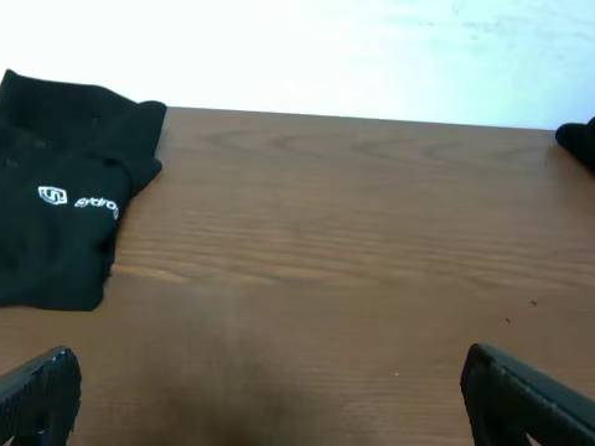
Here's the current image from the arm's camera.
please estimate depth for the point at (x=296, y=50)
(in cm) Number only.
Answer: 56.4
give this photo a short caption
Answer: A folded black cloth rests on a wooden table in front of a robot gripper.
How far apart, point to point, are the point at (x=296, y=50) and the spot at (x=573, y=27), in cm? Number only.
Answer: 40.0
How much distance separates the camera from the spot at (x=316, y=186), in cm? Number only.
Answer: 45.7
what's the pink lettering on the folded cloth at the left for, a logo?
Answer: the lettering is white, not pink, and it looks like a logo
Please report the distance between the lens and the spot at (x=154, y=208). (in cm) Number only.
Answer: 38.7
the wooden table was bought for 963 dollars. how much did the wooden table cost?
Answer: 963 dollars
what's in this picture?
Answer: a brown wooden surface with a dark folded cloth with white printing on the left, another dark item at the right edge, and two black gripper fingers at the bottom.
